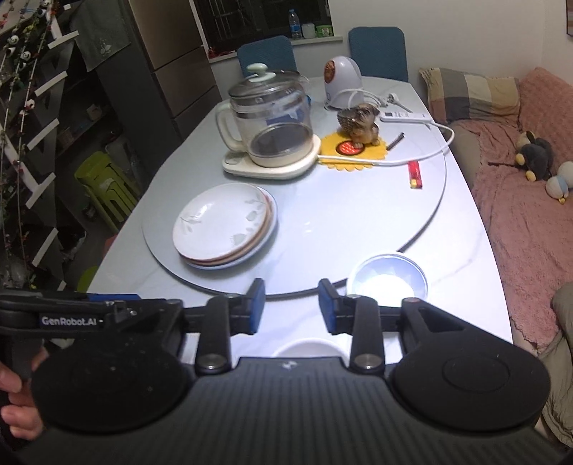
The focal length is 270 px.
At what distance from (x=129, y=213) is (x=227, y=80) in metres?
1.231

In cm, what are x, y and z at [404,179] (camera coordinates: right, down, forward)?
(23.4, -8.5, 50.9)

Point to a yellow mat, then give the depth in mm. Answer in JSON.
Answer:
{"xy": [353, 152], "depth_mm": 598}

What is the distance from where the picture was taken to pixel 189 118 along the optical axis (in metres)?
1.592

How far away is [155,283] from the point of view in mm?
481

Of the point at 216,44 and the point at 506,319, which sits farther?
the point at 216,44

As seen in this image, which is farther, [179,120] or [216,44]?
[216,44]

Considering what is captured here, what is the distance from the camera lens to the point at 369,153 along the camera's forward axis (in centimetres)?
58.5

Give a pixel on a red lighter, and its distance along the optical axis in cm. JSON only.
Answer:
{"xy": [415, 174], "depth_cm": 49.8}

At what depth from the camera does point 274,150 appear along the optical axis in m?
0.532

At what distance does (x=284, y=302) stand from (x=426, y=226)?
0.934ft

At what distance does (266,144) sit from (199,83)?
146.5 cm

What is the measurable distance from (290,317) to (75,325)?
317 mm

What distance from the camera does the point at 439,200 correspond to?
0.454 meters

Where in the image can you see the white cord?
[426, 156]

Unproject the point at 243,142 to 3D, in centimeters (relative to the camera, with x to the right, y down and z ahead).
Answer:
(-10.5, -17.4, 57.3)

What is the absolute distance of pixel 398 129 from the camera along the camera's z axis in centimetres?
64.1

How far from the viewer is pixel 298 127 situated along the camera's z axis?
509mm

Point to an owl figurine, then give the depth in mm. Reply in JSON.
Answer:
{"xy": [360, 123], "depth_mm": 558}

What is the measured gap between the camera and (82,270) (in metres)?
1.572
